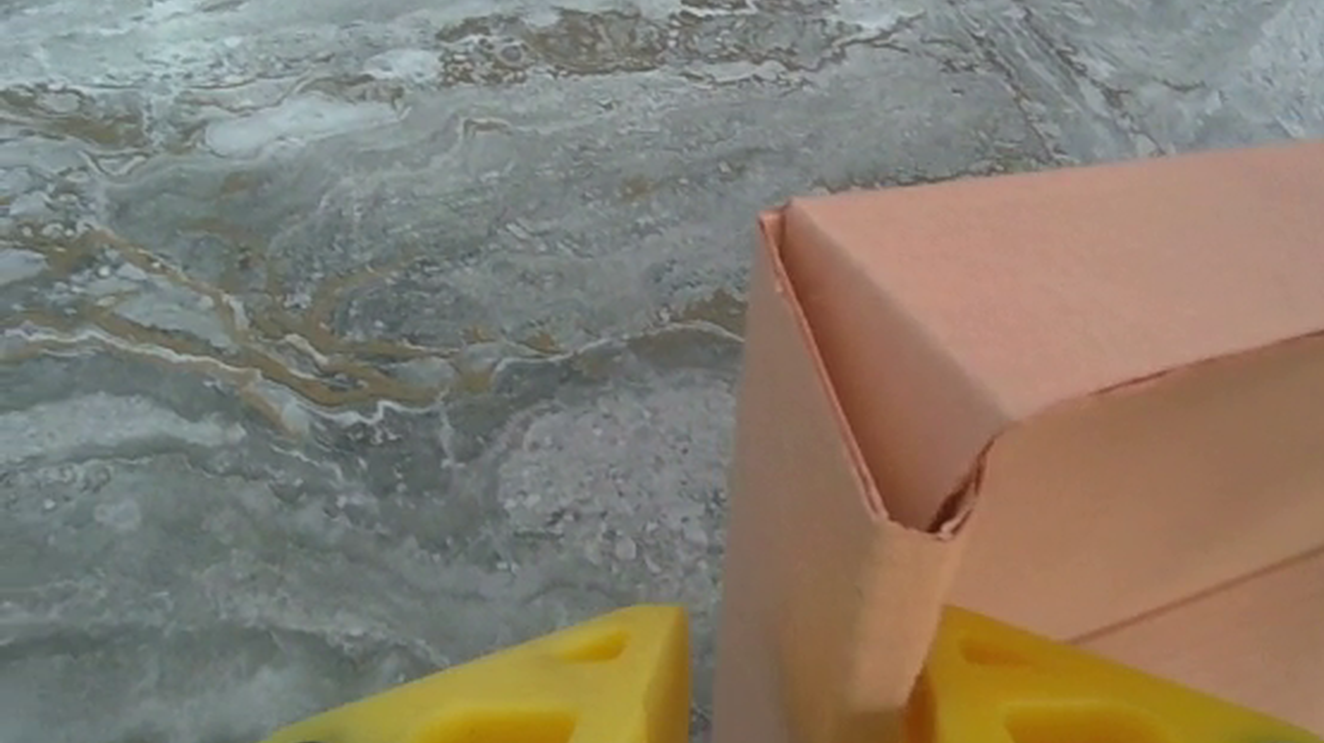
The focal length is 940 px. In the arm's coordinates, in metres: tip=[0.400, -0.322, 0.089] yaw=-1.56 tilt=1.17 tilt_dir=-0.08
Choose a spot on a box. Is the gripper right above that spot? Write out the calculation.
Box: at (1124, 278)
Where the gripper would land: (789, 655)
Error right in the picture ≈ 0.021 m
Error up in the picture ≈ 0.023 m
Picture right, in the arm's axes = (cos(yaw), sin(yaw)) = (cos(-1.56), sin(-1.56)) = (0.011, -1.000)
Picture up, in the arm's axes = (-sin(yaw), cos(yaw)) = (1.000, 0.011)
Move = error right × picture right + error up × picture up = 0.021 × (0.011, -1.000) + 0.023 × (1.000, 0.011) = (0.023, -0.021) m
Target = tip + move = (0.400, -0.322) + (0.023, -0.021) = (0.423, -0.343) m
Distance to move = √(0.023² + (-0.021)²) = 0.031 m
Lined up (within 0.02 m)? 0.031 ≥ 0.02, so no
